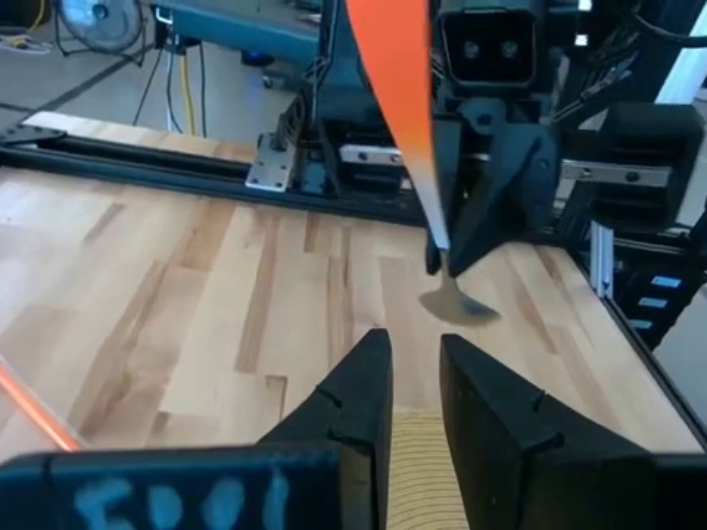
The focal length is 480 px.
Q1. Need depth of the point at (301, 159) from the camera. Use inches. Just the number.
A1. 23.6

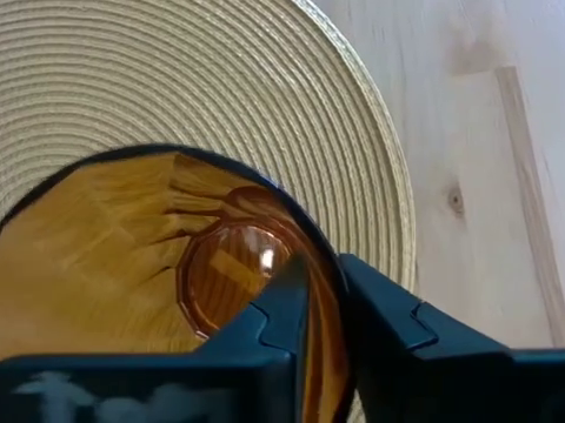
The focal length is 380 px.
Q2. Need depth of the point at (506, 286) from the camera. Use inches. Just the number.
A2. 7.7

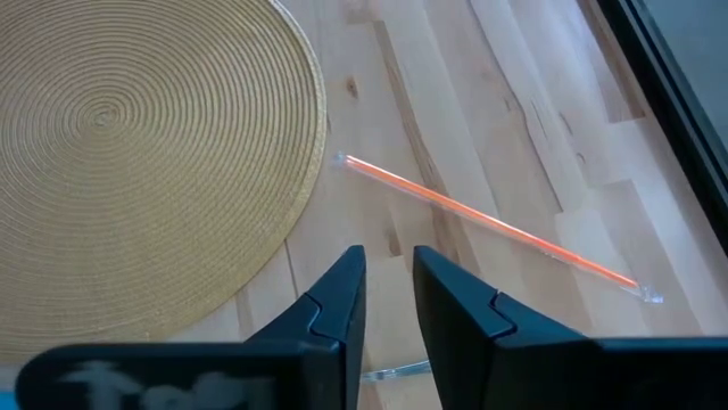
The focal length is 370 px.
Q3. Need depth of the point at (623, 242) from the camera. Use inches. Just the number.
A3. 12.1

